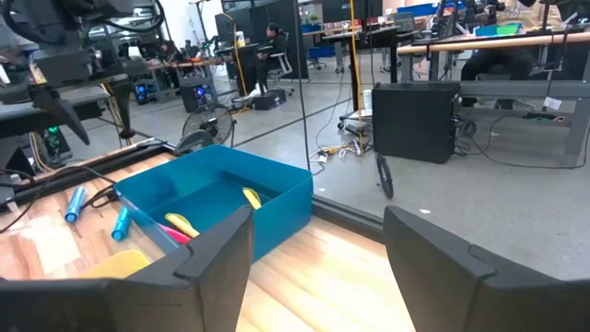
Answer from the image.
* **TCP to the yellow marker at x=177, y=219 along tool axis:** 0.277 meters
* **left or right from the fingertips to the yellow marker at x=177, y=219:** left
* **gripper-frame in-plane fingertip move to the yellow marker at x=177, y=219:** left: 0.175 meters, then down: 0.162 meters
